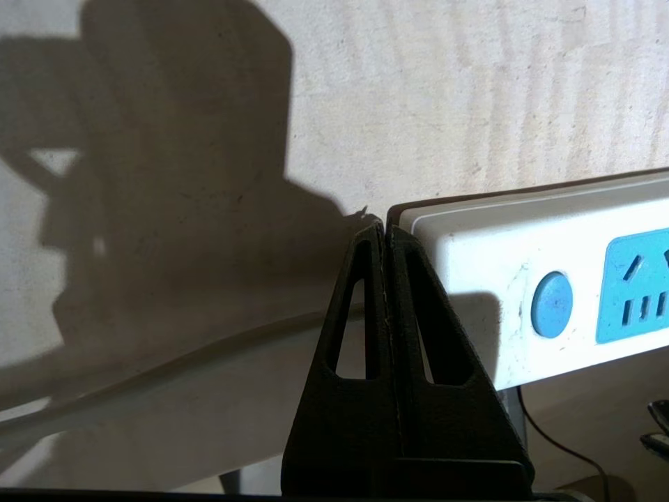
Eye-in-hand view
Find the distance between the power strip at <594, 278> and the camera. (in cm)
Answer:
14 centimetres
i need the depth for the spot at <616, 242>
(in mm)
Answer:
144 millimetres
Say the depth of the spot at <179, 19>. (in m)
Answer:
0.12 metres
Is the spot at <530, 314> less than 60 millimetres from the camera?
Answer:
nope
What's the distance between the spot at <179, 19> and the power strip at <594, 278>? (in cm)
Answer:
14 centimetres
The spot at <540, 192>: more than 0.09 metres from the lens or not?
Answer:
yep
